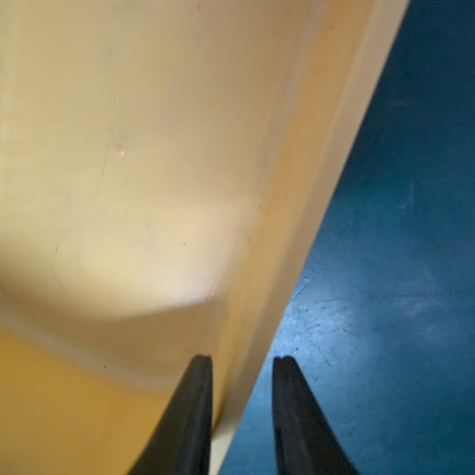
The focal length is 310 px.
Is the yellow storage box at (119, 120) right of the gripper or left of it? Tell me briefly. It's left for the yellow storage box at (119, 120).
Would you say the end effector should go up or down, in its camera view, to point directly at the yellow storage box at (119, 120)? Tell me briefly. Up, in its own frame.
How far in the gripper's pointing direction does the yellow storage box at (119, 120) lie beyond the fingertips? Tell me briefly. Approx. 8.0 centimetres.
